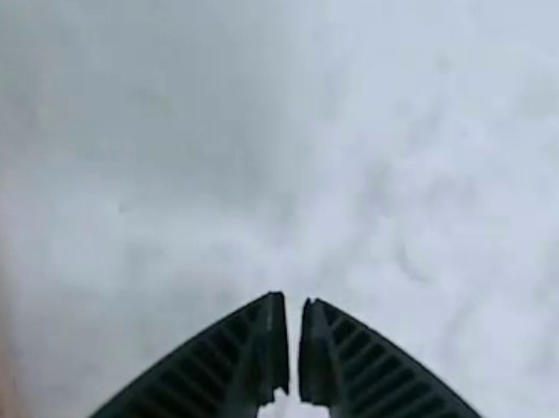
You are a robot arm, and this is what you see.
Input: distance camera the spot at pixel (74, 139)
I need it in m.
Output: Its depth is about 0.148 m.
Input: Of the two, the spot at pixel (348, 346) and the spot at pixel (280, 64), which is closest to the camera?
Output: The spot at pixel (348, 346) is nearer.
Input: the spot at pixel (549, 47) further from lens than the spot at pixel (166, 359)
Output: Yes.
